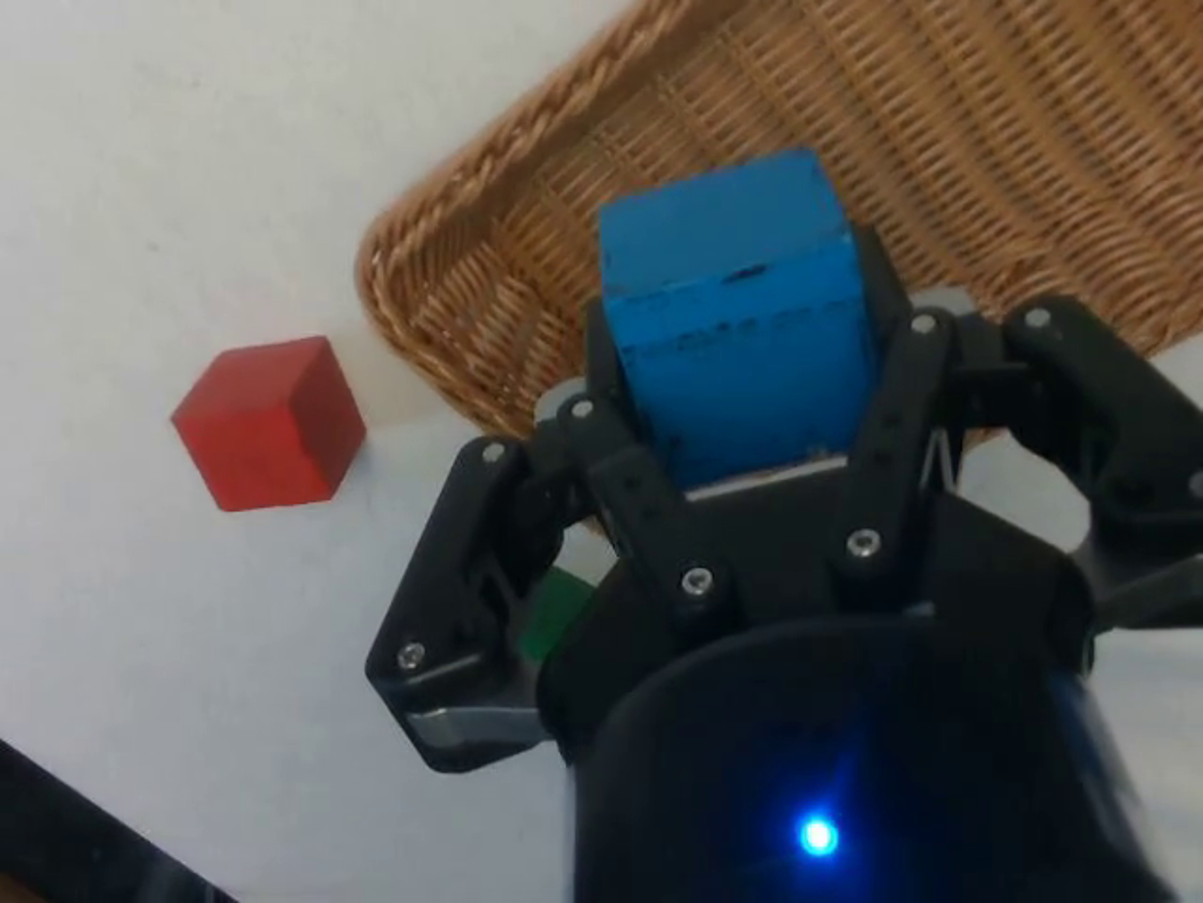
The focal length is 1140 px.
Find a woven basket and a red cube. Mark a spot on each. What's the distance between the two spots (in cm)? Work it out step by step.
Woven basket: at (903, 168), depth ≈ 39.0 cm
Red cube: at (269, 426), depth ≈ 43.7 cm
Gap in the image plane ≈ 24.4 cm
Depth gap = 43.7 - 39.0 = 4.7 cm
Total distance = √(gap in the image plane² + depth gap²) = √(24.4² + 4.7²) = 24.8 cm
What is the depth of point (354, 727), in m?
0.617
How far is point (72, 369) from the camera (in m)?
0.495
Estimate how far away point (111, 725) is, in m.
0.639
